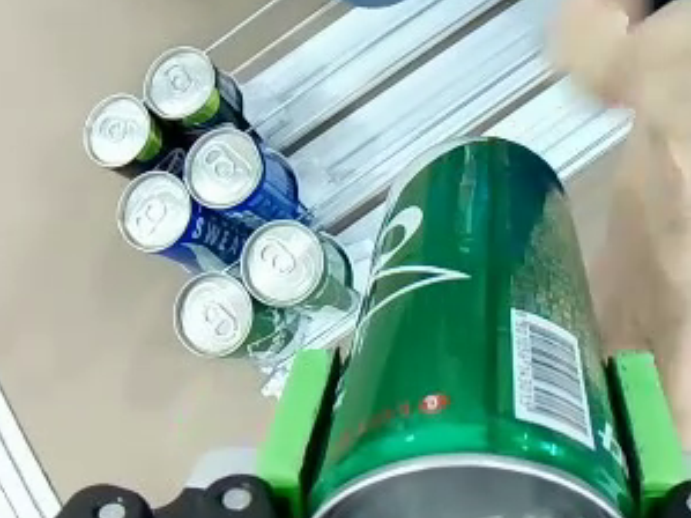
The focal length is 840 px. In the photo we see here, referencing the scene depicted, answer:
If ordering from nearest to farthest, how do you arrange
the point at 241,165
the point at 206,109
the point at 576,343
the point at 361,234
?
the point at 576,343 < the point at 241,165 < the point at 206,109 < the point at 361,234

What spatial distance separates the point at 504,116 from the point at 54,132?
39.8 centimetres

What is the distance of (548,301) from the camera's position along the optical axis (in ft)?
0.448

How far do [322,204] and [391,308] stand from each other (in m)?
0.502

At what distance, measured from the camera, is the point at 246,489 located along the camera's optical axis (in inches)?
4.36

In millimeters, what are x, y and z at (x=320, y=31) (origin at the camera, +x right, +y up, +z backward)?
(-23, 184, -661)

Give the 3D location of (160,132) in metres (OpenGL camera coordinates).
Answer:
(-0.129, 0.084, -0.561)

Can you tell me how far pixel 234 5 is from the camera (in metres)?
0.690

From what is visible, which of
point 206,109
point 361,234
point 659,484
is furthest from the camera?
point 361,234

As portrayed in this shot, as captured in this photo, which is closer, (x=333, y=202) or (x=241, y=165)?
(x=241, y=165)

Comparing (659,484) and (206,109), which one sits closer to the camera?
(659,484)

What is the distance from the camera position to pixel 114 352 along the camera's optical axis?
672 mm

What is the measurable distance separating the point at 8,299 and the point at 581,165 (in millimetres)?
500

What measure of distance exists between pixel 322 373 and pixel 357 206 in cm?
49.8

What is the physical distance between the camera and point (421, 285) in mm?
140

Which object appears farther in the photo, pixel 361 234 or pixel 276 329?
pixel 361 234

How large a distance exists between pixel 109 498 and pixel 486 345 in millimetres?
58

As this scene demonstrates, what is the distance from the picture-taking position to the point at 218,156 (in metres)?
0.517

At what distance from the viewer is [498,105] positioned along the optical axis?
2.038 feet

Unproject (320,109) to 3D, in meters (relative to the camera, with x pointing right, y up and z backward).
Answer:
(-0.021, 0.117, -0.652)

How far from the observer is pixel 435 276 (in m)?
0.141

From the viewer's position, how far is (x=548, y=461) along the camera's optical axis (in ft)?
0.329

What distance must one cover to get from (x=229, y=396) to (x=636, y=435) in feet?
1.804
